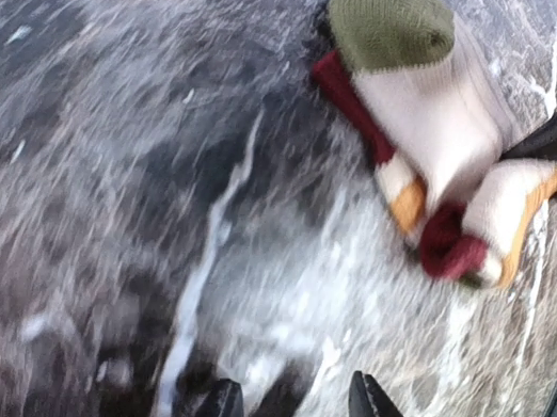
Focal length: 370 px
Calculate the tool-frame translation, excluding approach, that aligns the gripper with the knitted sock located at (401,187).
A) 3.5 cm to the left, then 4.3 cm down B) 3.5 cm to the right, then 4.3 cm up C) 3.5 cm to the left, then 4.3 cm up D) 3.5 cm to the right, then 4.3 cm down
B
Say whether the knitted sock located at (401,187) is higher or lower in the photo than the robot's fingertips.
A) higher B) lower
A
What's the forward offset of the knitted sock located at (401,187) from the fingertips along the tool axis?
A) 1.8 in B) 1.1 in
A
